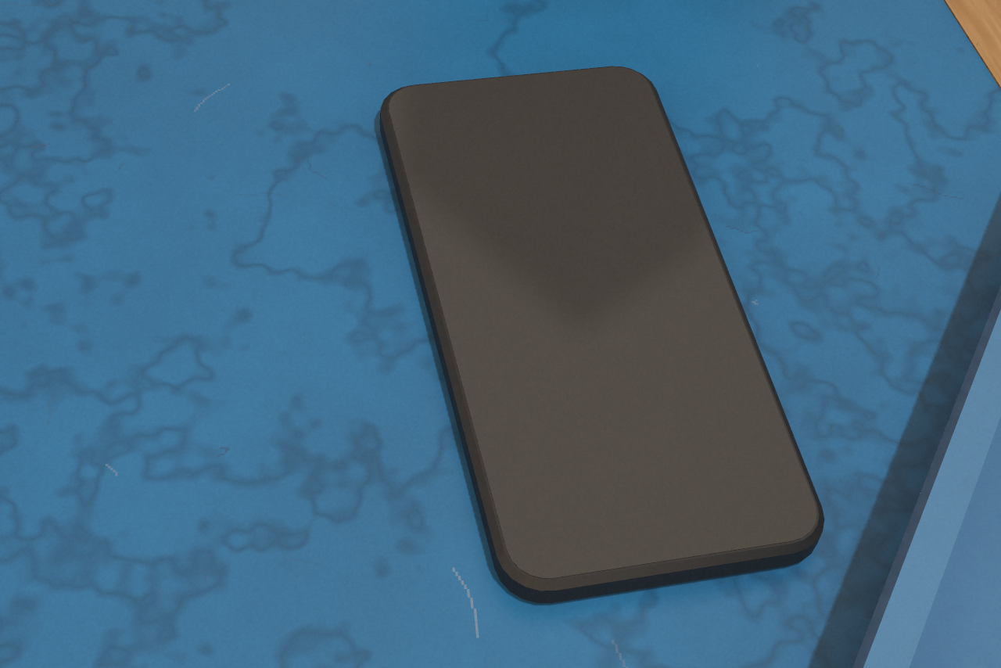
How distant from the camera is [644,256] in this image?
1.400ft

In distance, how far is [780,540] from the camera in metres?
0.38

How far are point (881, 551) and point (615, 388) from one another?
0.07 metres

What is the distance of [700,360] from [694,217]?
4.4 centimetres

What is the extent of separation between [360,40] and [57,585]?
0.18 m

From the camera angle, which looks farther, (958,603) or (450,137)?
(450,137)

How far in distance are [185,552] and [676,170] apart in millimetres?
155

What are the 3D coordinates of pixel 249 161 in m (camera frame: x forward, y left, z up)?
(0.445, 0.062, 0.042)

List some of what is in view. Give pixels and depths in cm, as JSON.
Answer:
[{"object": "phone", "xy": [592, 338], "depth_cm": 41.0}]

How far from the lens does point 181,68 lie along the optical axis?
46.3 cm

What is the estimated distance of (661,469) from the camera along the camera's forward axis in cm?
38.9

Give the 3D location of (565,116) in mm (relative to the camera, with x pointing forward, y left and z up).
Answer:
(453, -16, 54)

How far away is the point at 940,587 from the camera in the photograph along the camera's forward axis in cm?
38.2

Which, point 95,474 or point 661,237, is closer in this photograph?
point 95,474

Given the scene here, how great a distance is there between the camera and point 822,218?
1.479 feet

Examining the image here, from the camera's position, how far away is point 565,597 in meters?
0.37

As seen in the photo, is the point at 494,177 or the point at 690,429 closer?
the point at 690,429

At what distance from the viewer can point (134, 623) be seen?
0.36 metres
